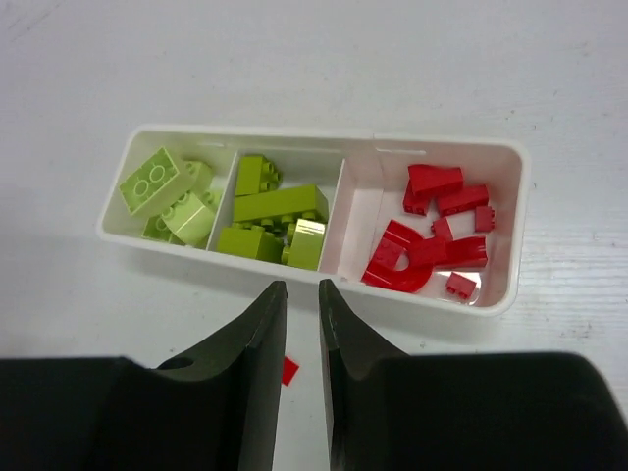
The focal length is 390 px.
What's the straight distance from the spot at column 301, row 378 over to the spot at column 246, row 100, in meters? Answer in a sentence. Between the spot at column 301, row 378 and the spot at column 246, row 100, the distance is 0.250 meters.
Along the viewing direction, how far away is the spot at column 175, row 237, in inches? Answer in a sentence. Relative to the camera, the spot at column 175, row 237 sits at a depth of 12.2 inches.
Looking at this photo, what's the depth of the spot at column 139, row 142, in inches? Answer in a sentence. The camera is separated from the spot at column 139, row 142 by 12.2 inches.
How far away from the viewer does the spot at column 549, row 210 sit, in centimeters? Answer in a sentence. The spot at column 549, row 210 lies at roughly 25.0 centimeters from the camera.
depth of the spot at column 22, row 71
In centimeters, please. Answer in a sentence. From the viewpoint of this photo, the spot at column 22, row 71 is 50.5 centimeters away.
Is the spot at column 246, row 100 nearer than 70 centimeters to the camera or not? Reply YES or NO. YES.
